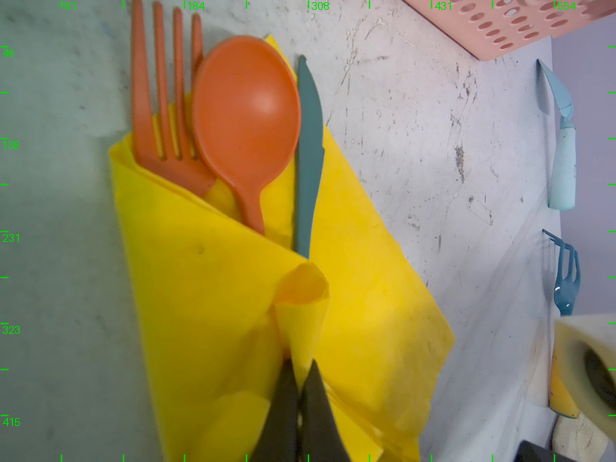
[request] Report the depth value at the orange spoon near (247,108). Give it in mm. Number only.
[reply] 93
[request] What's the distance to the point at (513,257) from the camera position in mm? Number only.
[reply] 278
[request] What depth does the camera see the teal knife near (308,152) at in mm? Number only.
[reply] 113
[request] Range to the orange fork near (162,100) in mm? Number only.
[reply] 80
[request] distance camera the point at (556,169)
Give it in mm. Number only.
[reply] 361
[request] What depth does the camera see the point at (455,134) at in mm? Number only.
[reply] 205
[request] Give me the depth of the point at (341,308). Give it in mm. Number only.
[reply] 126
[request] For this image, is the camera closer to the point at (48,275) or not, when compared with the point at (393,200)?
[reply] Yes
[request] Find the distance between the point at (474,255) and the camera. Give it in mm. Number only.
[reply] 221
